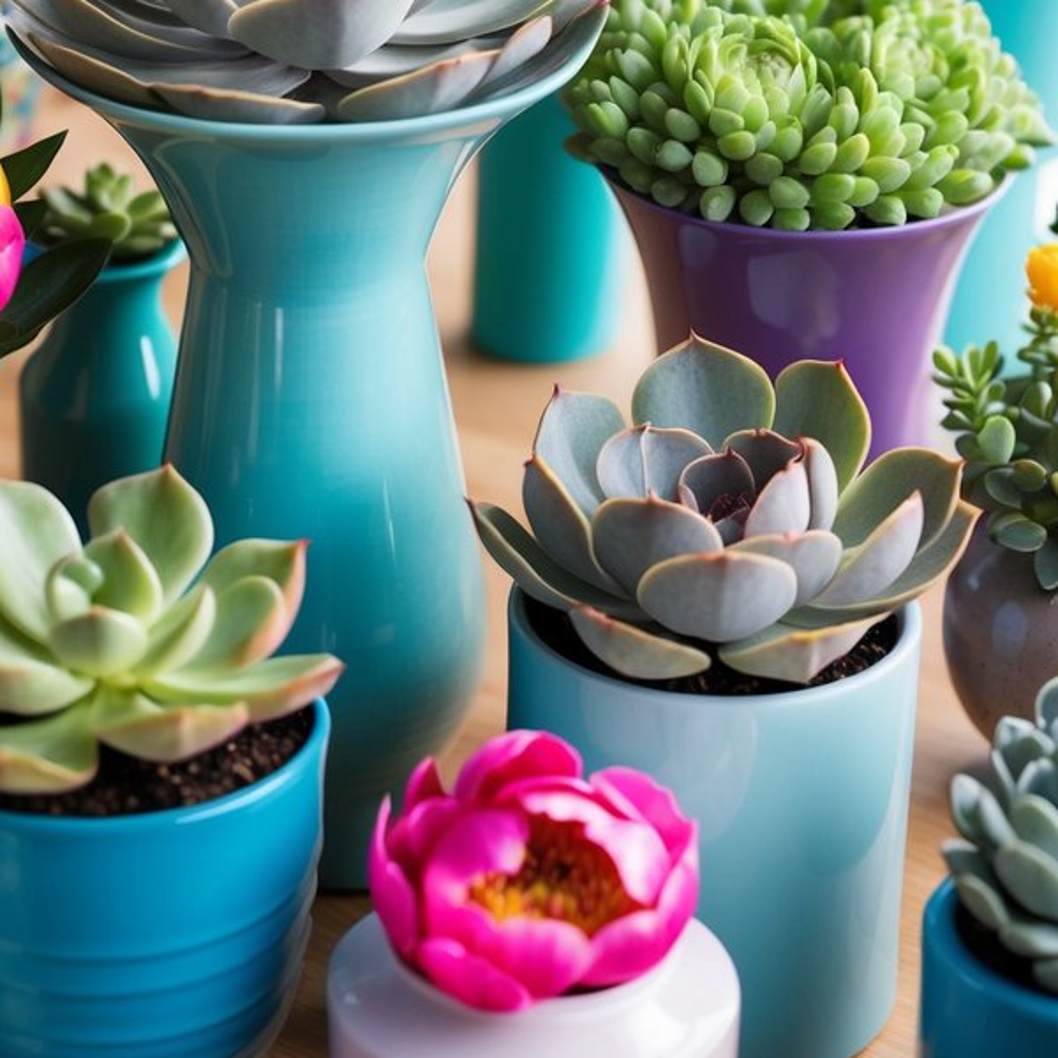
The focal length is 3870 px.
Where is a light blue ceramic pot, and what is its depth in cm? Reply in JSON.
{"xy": [767, 831], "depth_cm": 95.8}
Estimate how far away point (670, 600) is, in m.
0.93
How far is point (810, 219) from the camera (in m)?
1.09
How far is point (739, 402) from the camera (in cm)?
100.0
